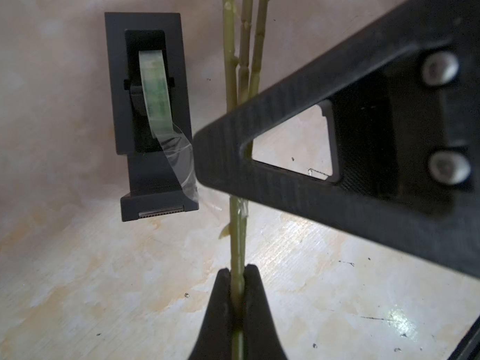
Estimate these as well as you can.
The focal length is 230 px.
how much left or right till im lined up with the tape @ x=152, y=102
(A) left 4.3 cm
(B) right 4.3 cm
(A)
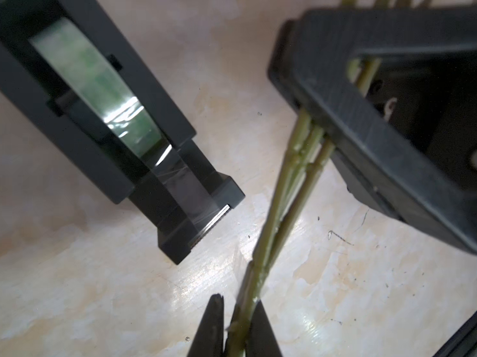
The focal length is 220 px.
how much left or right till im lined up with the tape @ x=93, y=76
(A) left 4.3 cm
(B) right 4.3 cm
(A)
